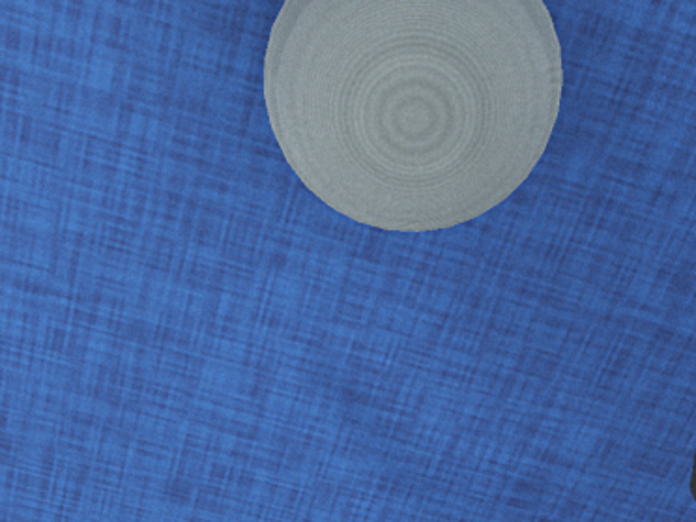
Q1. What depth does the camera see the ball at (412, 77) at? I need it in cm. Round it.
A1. approximately 17 cm

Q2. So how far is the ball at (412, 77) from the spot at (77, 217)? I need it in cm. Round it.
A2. approximately 13 cm

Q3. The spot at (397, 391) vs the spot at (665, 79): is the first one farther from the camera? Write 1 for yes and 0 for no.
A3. 1

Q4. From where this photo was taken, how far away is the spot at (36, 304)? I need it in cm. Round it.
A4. approximately 26 cm

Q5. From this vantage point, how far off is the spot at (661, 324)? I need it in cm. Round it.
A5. approximately 25 cm

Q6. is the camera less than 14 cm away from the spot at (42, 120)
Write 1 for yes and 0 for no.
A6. 0

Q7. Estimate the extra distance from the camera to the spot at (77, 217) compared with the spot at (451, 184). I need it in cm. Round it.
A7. approximately 8 cm

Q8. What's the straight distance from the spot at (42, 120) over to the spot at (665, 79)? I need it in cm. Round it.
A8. approximately 17 cm

